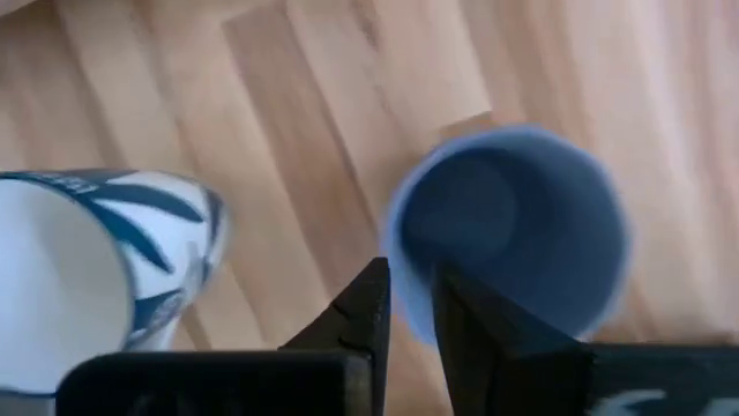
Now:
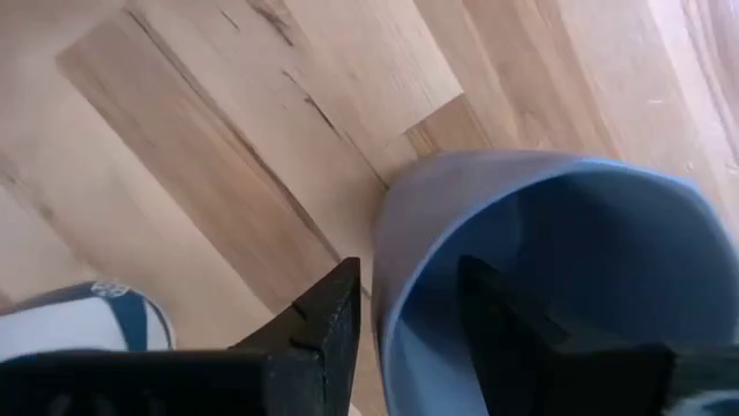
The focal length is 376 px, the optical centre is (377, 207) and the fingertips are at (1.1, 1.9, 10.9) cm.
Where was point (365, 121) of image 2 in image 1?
[413, 113]
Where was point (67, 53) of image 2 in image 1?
[229, 23]
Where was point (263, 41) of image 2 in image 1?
[359, 44]
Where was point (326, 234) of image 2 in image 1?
[363, 188]
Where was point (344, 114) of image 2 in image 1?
[400, 106]
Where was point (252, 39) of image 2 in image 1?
[352, 42]
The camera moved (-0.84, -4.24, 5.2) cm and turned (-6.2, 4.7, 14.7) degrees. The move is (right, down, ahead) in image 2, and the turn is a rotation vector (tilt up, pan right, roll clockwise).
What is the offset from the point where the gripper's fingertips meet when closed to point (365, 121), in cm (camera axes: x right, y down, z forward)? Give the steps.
Same point in image 1: (413, 113)
Lens distortion: small
With the camera's turn undone = (413, 113) rotated by (6.2, -4.7, -14.7) degrees = (352, 67)
Shift in y = 67 - 121 = -54 px
Pixels from centre = 67 - 207 = -140 px
Depth = (focal length * move down - pixels from centre * move ahead) / shift = (376 * (-4.24) - (-140) * 5.2) / (-54) = (-1594.24 - (-728)) / (-54) = -866.24 / (-54) = 16.0 cm
Right of the camera = (x - centre x) * depth / focal length = (365 - 377) * 16.0 / 376 = -0.5 cm
Down from the camera = (y - centre y) * depth / focal length = (121 - 207) * 16.0 / 376 = -3.7 cm
From the fingertips = (right, down, depth) - fingertips = (-0.5, -3.7, 16.0) - (1.1, 1.9, 10.9) = (-1.6, -5.6, 5.1) cm
Between the fingers? no
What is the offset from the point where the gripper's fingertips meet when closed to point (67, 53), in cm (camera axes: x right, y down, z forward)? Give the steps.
Same point in image 1: (229, 23)
Lens distortion: small
With the camera's turn undone = (229, 23) rotated by (6.2, -4.7, -14.7) degrees = (130, 14)
Shift in x = 130 - 67 = 63 px
Pixels from centre = 130 - 377 = -247 px
Depth = (focal length * move right - pixels from centre * move ahead) / shift = (376 * (-0.84) - (-247) * 5.2) / 63 = (-315.84 - (-1284.4)) / 63 = 968.56 / 63 = 15.4 cm
Right of the camera: about -12.9 cm
Down from the camera: about -6.4 cm
From the fingertips = (right, down, depth) - fingertips = (-12.9, -6.4, 15.4) - (1.1, 1.9, 10.9) = (-14.0, -8.3, 4.5) cm
Between the fingers? no
